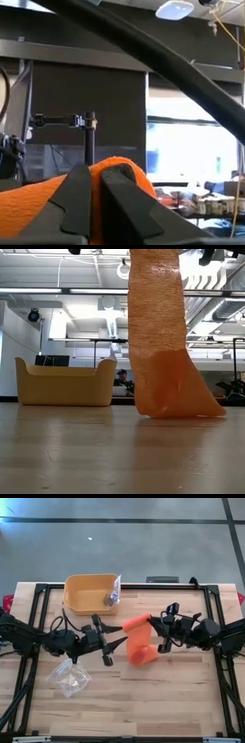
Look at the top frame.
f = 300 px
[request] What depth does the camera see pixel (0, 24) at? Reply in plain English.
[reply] Pixel (0, 24) sits 318.4 cm from the camera.
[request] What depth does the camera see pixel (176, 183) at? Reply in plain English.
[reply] Pixel (176, 183) sits 388.1 cm from the camera.
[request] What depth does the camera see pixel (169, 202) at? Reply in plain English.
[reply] Pixel (169, 202) sits 233.2 cm from the camera.
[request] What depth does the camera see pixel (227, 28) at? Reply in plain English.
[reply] Pixel (227, 28) sits 433.5 cm from the camera.
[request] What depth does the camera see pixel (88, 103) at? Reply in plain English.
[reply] Pixel (88, 103) sits 346.1 cm from the camera.
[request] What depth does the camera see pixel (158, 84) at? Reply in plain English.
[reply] Pixel (158, 84) sits 400.8 cm from the camera.
